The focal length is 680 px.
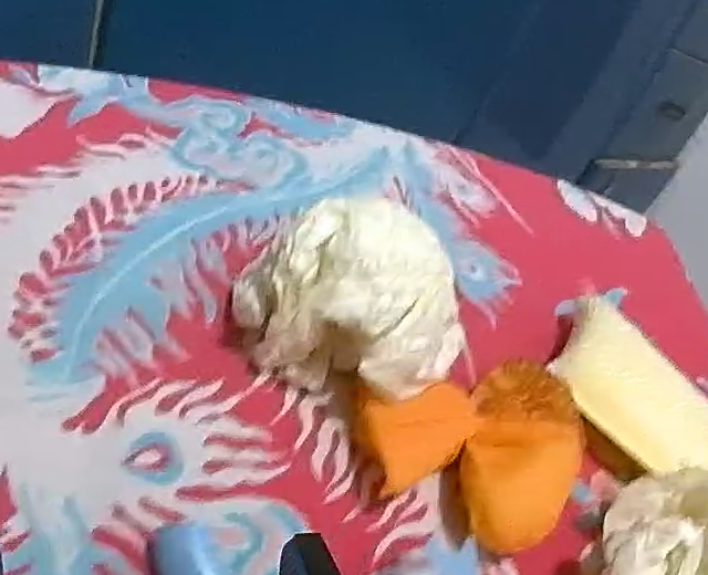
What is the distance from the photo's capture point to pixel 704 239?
4.389 ft

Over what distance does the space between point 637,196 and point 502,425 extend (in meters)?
1.289

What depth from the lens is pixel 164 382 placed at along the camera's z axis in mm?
170

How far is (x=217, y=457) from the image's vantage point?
0.162 m

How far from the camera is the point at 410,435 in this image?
17.1 cm

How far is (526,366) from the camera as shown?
0.202 m

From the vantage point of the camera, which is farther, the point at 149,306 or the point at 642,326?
the point at 642,326

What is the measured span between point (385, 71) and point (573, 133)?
1.432 feet

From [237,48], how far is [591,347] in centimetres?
41.8

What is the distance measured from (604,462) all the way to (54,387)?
17.6cm

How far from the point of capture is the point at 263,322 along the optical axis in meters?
0.178

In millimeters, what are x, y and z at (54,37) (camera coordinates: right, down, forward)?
(-199, -185, 430)

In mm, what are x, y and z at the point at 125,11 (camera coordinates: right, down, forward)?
(-153, -206, 451)

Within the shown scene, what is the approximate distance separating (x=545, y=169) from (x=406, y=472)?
3.061ft

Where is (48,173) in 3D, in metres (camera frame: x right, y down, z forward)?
(-0.098, -0.040, 0.205)

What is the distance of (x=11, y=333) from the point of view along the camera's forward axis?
16.1cm

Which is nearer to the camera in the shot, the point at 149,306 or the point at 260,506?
the point at 260,506

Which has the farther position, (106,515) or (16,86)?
(16,86)

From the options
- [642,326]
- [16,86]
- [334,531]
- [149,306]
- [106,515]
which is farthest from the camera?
[642,326]

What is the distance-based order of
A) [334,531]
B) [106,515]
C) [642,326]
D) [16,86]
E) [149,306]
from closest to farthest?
[106,515] < [334,531] < [149,306] < [16,86] < [642,326]

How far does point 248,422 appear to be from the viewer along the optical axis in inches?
6.78

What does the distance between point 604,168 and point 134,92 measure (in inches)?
40.80

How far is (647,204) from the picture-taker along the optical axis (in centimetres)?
139.6
